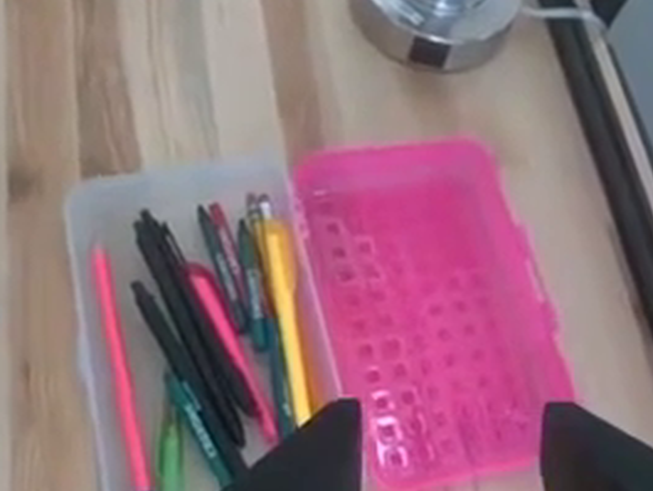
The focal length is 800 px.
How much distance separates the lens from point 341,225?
1.718 ft

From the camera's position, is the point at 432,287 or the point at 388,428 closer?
the point at 388,428

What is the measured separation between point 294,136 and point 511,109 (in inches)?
6.48

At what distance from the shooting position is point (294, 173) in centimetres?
51.3

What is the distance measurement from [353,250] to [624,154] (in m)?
0.22

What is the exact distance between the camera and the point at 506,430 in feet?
1.55

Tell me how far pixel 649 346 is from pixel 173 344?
0.31m

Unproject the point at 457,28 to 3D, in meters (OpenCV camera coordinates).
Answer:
(0.095, -0.154, 0.578)

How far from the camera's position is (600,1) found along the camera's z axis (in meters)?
0.64

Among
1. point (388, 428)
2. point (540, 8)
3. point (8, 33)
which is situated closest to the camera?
point (388, 428)

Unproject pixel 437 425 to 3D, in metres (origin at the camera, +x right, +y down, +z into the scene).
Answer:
(0.067, 0.107, 0.470)

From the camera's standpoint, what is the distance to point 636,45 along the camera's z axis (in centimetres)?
180.9

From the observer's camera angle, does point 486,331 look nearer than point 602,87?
Yes

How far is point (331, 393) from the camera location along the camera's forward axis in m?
0.44

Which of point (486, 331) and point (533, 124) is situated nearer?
point (486, 331)

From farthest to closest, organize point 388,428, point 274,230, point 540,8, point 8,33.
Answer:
point 540,8
point 8,33
point 274,230
point 388,428

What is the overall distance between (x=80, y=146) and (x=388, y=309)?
0.22 metres

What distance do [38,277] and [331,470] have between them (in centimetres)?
43.7

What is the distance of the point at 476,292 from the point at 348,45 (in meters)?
0.21

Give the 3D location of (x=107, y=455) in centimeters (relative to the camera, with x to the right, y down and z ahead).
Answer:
(-11.8, 11.4, 44.0)

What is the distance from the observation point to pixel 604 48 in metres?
0.62

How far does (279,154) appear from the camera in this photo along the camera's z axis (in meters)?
0.55

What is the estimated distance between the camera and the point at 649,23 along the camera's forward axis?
185.0 cm
